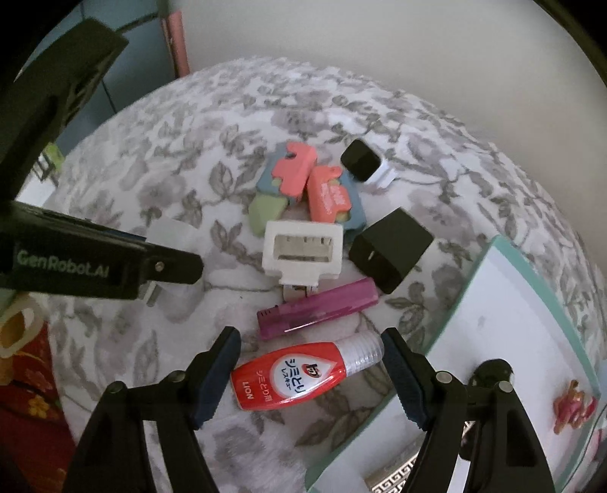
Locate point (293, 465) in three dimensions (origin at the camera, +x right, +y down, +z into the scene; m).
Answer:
(-0.009, 0.125, 0.108)

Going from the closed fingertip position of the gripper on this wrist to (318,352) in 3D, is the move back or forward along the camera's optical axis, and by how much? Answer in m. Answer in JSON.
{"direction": "back", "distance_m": 0.027}

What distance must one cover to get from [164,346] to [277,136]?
0.827 feet

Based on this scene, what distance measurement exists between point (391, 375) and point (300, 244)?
0.312 feet

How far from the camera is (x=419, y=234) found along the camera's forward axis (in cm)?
15.3

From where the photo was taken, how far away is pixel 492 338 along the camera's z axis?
138 millimetres

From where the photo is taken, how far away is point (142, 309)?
153mm

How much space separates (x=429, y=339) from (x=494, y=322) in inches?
2.69

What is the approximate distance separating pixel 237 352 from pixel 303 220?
119 mm

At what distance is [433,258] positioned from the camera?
6.85 inches

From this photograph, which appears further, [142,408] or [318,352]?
[318,352]

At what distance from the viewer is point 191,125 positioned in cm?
27.7

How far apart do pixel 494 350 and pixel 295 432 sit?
0.532ft

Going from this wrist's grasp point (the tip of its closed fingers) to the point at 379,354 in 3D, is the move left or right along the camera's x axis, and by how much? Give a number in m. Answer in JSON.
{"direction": "right", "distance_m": 0.035}

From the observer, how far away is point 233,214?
193mm

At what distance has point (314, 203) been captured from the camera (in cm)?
17.6

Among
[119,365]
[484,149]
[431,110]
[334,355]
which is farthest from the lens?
[431,110]

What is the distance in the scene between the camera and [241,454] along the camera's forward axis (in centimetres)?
11.0

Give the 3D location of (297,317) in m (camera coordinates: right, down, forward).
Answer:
(-0.006, 0.032, 0.144)

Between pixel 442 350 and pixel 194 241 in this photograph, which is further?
pixel 194 241

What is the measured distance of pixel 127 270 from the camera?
0.059 metres

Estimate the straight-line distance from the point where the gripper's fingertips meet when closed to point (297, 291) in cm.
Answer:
3.5

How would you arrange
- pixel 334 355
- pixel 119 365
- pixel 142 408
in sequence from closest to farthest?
pixel 142 408
pixel 334 355
pixel 119 365

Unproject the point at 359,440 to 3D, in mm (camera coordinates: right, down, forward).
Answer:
(32, 108, 114)

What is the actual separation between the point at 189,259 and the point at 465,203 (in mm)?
256

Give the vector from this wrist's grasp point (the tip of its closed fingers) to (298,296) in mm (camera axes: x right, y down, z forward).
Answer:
(-7, -17, 27)

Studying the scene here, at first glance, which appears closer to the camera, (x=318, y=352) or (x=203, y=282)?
(x=318, y=352)
